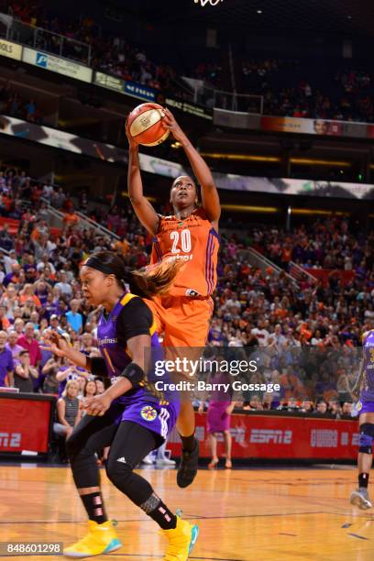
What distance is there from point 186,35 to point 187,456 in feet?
128

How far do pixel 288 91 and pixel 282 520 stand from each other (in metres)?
36.9

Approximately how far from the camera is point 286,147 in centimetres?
4247

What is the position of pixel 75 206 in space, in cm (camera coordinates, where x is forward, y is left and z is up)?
(2992, 418, 277)

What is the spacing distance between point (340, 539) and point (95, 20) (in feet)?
118

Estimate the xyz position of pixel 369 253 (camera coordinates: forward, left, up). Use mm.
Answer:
(35875, -8230, 1217)

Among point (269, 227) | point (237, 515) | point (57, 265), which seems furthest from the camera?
point (269, 227)

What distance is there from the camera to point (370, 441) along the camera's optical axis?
29.8 feet

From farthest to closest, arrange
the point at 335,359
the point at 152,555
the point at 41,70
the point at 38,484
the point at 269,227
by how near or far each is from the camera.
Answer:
the point at 269,227
the point at 41,70
the point at 335,359
the point at 38,484
the point at 152,555

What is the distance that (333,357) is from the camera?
55.7 ft

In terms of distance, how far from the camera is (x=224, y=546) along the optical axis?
6.12 m

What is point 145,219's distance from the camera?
6.84 m

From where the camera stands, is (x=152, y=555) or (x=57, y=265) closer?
(x=152, y=555)

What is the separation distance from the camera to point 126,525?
7051mm

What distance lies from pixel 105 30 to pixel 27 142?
1121 cm

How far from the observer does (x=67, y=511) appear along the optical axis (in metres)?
7.73

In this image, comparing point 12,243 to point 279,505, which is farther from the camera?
point 12,243

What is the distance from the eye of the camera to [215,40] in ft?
142

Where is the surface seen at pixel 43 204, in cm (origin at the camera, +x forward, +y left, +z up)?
(2608, 469, 247)

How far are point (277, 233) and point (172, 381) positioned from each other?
31.4m

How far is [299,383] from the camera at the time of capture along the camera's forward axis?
48.0ft

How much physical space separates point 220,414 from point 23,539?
29.6 ft

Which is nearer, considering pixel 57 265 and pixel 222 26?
pixel 57 265
